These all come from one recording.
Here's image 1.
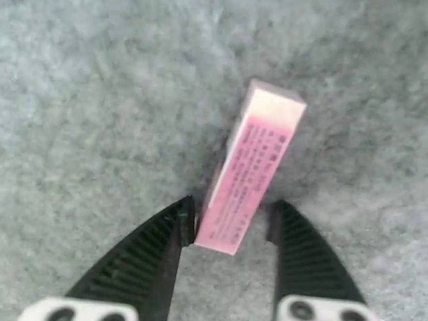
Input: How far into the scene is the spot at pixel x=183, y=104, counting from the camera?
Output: 10.5cm
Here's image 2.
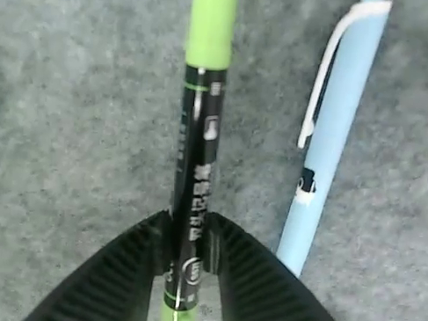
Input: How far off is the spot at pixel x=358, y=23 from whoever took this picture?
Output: 11.9cm
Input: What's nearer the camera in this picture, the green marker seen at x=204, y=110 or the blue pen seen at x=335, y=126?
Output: The green marker
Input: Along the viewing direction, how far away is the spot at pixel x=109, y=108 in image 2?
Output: 13.7cm
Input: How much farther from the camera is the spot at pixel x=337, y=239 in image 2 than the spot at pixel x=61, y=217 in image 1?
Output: 2.7cm
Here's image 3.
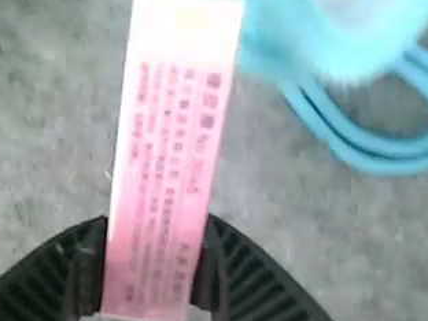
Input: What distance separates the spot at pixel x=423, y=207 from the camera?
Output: 23.9cm
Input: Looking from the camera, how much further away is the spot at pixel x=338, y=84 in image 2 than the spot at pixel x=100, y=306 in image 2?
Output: 3.7cm
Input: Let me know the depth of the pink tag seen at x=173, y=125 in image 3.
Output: 11.3cm
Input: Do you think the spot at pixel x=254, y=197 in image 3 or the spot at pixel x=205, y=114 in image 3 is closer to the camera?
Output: The spot at pixel x=205, y=114 in image 3
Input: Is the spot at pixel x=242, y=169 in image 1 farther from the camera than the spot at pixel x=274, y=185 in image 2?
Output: Nope
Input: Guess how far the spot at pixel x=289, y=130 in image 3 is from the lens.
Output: 22.5cm
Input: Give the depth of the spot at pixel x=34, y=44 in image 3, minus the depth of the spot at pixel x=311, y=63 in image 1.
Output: 11.2cm
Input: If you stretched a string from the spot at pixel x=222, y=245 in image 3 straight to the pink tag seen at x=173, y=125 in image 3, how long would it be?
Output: 2.8cm
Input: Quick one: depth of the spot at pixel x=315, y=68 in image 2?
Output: 13.0cm
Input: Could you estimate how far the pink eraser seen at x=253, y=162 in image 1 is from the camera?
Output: 9.9cm
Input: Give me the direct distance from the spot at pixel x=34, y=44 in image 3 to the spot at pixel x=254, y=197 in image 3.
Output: 9.6cm
